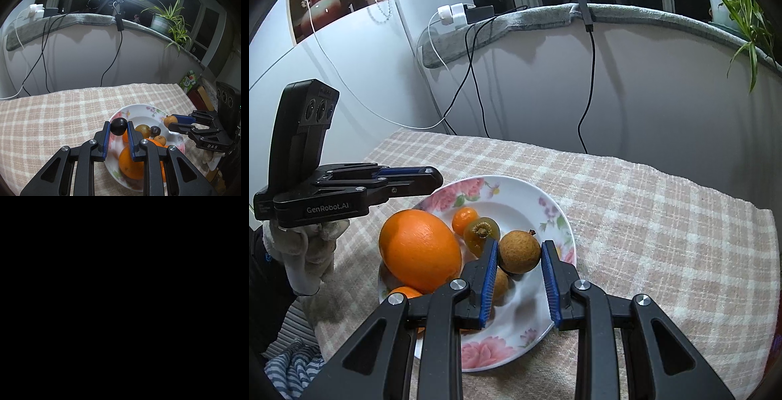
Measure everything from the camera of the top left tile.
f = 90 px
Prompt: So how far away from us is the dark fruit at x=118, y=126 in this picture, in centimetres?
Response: Roughly 11.1 centimetres

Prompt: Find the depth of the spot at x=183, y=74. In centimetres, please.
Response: Roughly 64.2 centimetres

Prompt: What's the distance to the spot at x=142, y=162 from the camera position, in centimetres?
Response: Roughly 8.8 centimetres

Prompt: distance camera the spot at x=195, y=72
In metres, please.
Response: Roughly 0.685 metres

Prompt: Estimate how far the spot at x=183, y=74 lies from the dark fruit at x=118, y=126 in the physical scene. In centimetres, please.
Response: Roughly 81.5 centimetres

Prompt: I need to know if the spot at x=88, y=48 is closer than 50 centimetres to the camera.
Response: Yes

